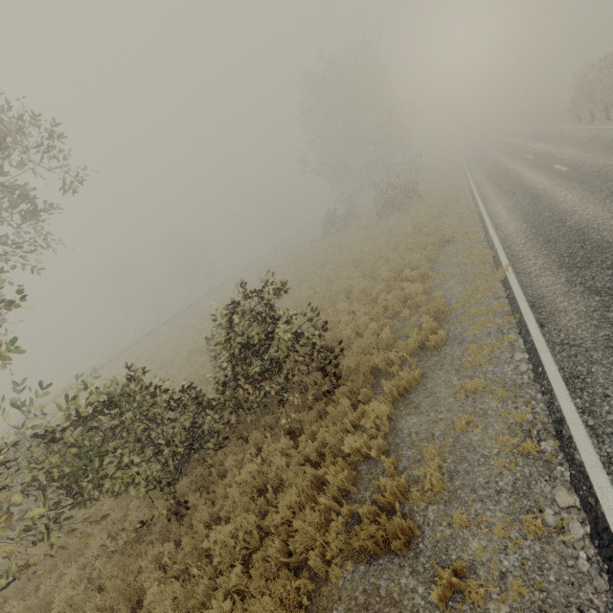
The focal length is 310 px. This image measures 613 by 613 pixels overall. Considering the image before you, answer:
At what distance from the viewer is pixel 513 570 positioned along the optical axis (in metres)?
3.50

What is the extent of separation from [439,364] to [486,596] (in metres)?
4.39

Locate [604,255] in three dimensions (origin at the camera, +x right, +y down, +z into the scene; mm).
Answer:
(7130, -1225, 7324)

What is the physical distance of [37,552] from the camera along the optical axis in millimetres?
8047

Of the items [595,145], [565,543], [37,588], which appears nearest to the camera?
[565,543]

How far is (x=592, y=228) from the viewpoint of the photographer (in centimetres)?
865

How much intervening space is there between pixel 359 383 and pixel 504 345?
3.33m

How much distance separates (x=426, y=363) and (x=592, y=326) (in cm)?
315

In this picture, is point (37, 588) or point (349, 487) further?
point (37, 588)

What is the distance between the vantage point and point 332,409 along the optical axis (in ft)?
23.7

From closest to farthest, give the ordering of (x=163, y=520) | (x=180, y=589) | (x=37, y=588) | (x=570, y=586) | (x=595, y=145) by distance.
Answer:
(x=570, y=586)
(x=180, y=589)
(x=163, y=520)
(x=37, y=588)
(x=595, y=145)

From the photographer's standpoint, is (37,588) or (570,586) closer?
(570,586)

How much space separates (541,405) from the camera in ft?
16.5

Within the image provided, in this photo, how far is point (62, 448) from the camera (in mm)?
5426

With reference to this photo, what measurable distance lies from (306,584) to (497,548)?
2.65 meters

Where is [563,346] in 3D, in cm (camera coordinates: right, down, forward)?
(477, 74, 568)

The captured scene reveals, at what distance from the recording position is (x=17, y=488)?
202 inches

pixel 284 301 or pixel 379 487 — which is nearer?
pixel 379 487

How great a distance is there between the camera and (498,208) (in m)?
14.6

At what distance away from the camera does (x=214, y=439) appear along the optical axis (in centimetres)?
759

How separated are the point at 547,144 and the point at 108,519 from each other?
31.0 metres

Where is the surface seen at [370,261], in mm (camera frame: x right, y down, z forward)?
(3695, -2639, 17781)
